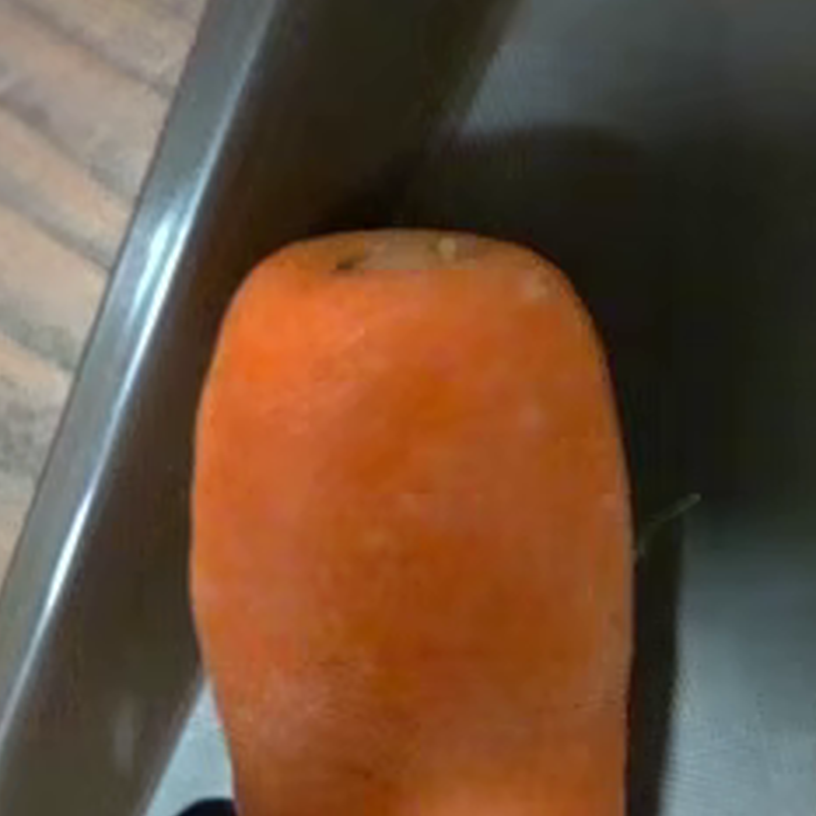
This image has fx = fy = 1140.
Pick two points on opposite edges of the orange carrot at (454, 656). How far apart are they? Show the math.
Actual size ≈ 2.9 cm
Opposite edges: (204, 656), (628, 656)
Size in pixels = 628 - 204 = 424 px
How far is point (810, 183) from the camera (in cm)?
8.4
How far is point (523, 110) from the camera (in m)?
0.085
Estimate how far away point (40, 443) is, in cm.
10.1
